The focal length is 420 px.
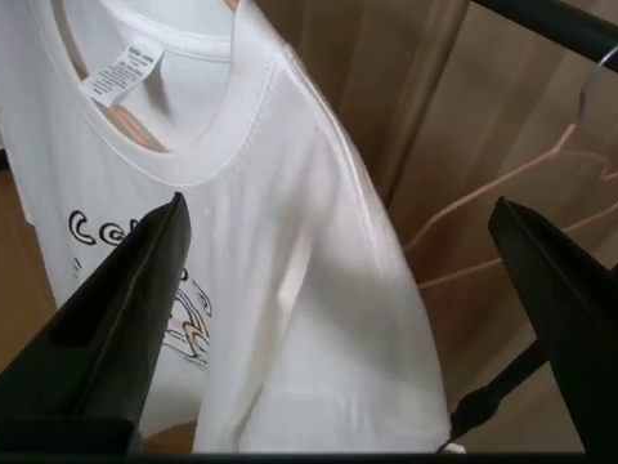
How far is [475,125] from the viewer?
690mm

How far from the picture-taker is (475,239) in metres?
0.81

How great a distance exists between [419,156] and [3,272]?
53.85 inches

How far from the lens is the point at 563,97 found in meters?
0.56

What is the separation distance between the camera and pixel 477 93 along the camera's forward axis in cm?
66.0

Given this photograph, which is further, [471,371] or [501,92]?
[471,371]

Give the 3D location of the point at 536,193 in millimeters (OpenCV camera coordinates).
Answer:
(368, -61, 665)

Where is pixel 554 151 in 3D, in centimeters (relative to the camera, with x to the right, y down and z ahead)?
(36.3, -11.9, 60.7)

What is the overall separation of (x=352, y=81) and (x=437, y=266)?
1.453 feet

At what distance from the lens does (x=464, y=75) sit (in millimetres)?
663

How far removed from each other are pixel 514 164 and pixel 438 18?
0.861ft

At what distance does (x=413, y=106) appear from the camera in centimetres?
77.2

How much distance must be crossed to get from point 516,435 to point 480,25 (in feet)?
3.03

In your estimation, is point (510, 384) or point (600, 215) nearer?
point (510, 384)

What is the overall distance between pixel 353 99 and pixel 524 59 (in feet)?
1.24

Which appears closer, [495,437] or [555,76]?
[555,76]

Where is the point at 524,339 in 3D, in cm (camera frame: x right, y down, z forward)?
(43.0, 21.4, 81.8)

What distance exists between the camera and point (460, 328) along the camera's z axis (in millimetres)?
958

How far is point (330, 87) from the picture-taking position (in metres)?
0.92

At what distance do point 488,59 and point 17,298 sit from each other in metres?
1.45

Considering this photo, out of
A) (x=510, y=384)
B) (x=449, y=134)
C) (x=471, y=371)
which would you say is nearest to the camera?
(x=510, y=384)

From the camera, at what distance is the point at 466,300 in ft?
2.98

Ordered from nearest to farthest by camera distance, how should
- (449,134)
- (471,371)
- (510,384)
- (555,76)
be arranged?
1. (510,384)
2. (555,76)
3. (449,134)
4. (471,371)
